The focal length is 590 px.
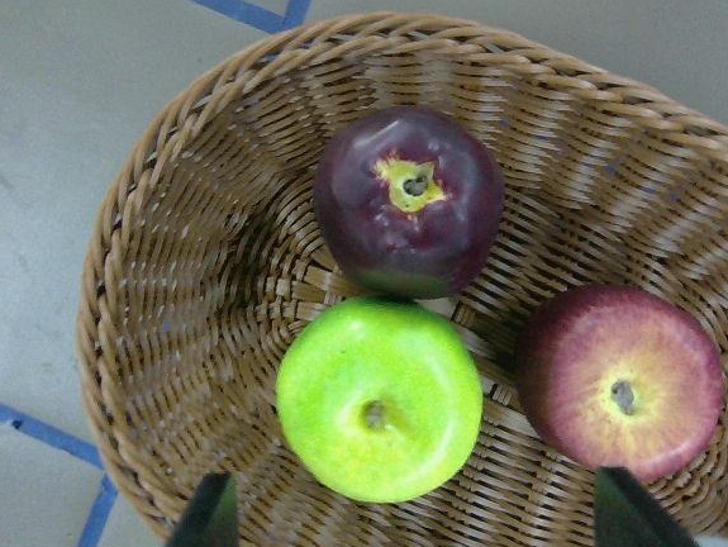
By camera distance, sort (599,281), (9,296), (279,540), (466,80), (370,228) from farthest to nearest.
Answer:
(9,296)
(599,281)
(279,540)
(466,80)
(370,228)

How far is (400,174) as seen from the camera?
199 mm

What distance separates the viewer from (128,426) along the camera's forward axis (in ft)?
0.760

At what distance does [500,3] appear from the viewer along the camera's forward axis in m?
0.276

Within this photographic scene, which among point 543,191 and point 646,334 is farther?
point 543,191

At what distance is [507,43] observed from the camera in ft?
0.712

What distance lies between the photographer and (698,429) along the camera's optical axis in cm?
21.2

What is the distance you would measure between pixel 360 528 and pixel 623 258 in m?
0.173

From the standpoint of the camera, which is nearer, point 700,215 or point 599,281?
point 700,215

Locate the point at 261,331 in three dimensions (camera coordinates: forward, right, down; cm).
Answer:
(28.0, -4.9, 2.7)

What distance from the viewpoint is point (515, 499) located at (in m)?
0.274

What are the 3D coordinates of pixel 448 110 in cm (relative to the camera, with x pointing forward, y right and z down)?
(24.7, 3.6, -6.8)

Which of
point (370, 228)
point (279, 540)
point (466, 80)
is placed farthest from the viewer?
point (279, 540)

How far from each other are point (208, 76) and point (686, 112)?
177mm

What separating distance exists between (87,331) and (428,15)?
0.576 ft

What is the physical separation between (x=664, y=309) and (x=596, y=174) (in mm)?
64

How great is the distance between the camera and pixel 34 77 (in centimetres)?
29.3

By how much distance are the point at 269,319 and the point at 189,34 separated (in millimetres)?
144

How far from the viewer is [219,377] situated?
0.920 ft

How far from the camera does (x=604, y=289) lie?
23.1cm

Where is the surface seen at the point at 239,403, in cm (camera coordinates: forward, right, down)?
(28.3, -5.9, 6.2)

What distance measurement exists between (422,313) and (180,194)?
108 mm

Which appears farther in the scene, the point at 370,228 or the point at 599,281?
the point at 599,281
